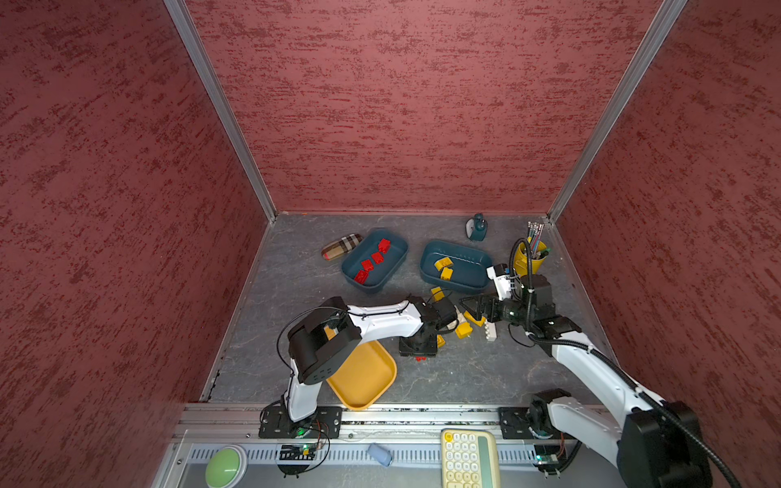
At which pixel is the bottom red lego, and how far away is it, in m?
(384, 245), 1.107 m
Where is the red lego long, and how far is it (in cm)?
(361, 275), 101.9 cm
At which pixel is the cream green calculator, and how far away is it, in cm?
(470, 458), 68.7 cm
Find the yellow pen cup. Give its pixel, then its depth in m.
(521, 259), 0.983 m
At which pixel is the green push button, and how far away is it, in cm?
(227, 462), 68.5 cm
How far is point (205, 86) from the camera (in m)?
0.85
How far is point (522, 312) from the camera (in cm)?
70.3
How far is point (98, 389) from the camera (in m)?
0.55
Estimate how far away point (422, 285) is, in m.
1.03
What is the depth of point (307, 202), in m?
1.24
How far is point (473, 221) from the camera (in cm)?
113.2
